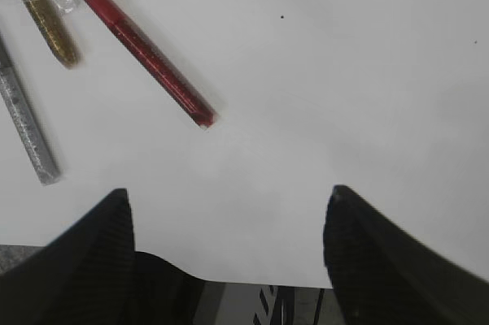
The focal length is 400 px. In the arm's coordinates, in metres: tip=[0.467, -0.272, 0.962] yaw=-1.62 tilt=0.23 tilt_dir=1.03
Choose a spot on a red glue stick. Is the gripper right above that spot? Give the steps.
Red glue stick: at (148, 56)
Where the gripper would land: (270, 75)
Offset right in the picture ≈ -0.085 m
Offset up in the picture ≈ 0.012 m
Picture right, in the arm's axes = (cos(yaw), sin(yaw)) = (cos(-1.62), sin(-1.62)) = (-0.049, -0.999)
Picture up, in the arm's axes = (-sin(yaw), cos(yaw)) = (0.999, -0.049)
Move = offset right × picture right + offset up × picture up = -0.085 × (-0.049, -0.999) + 0.012 × (0.999, -0.049) = (0.016, 0.084) m
Target = tip + move = (0.467, -0.272) + (0.016, 0.084) = (0.483, -0.188) m
Length of the move = √(0.016² + 0.084²) = 0.086 m
Lined up (within 0.02 m)? 0.086 ≥ 0.02, so no
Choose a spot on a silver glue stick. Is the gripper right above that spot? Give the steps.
Silver glue stick: at (18, 106)
Where the gripper would land: (270, 75)
Offset right in the picture ≈ -0.192 m
Offset up in the picture ≈ -0.029 m
Picture right, in the arm's axes = (cos(yaw), sin(yaw)) = (cos(-1.62), sin(-1.62)) = (-0.049, -0.999)
Picture up, in the arm's axes = (-sin(yaw), cos(yaw)) = (0.999, -0.049)
Move = offset right × picture right + offset up × picture up = -0.192 × (-0.049, -0.999) + (-0.029) × (0.999, -0.049) = (-0.020, 0.193) m
Target = tip + move = (0.467, -0.272) + (-0.020, 0.193) = (0.447, -0.079) m
Length of the move = √((-0.020)² + 0.193²) = 0.194 m
Lined up (within 0.02 m)? 0.194 ≥ 0.02, so no
